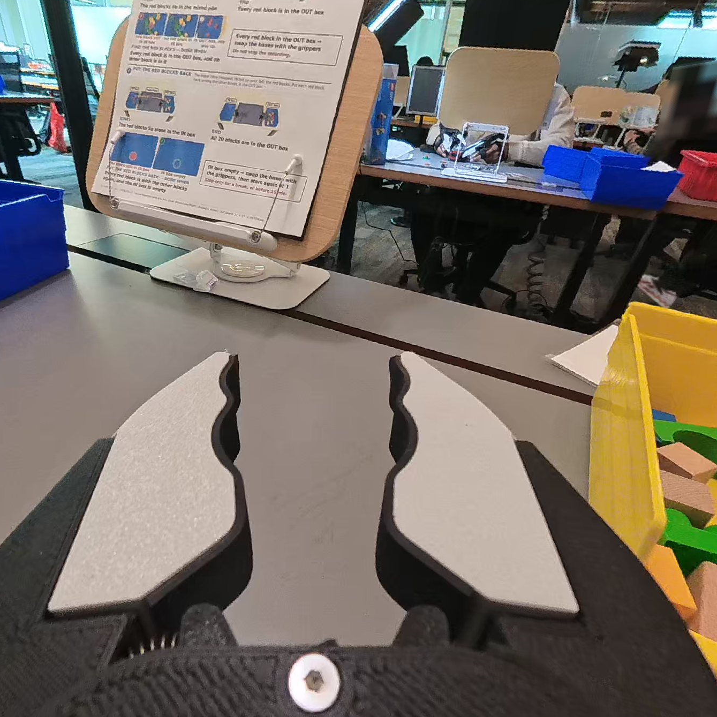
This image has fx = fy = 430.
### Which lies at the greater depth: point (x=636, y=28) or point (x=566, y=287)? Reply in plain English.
In terms of distance to the camera, between point (x=636, y=28) and point (x=566, y=287) the larger belongs to point (x=636, y=28).

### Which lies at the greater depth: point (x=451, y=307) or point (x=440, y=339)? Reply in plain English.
In terms of distance to the camera, between point (x=451, y=307) and point (x=440, y=339) the larger belongs to point (x=451, y=307).

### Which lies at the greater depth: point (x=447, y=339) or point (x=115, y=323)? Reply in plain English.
In terms of distance to the camera, between point (x=447, y=339) and point (x=115, y=323) the larger belongs to point (x=447, y=339).

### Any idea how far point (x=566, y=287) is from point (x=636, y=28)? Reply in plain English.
distance from point (x=566, y=287) to point (x=636, y=28) is roughly 546.8cm

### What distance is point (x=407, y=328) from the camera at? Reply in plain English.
Along the camera's viewing axis, point (x=407, y=328) is 54.6cm out.

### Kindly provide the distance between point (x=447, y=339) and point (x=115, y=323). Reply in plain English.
The 3D distance between point (x=447, y=339) and point (x=115, y=323) comes to 38.6cm.

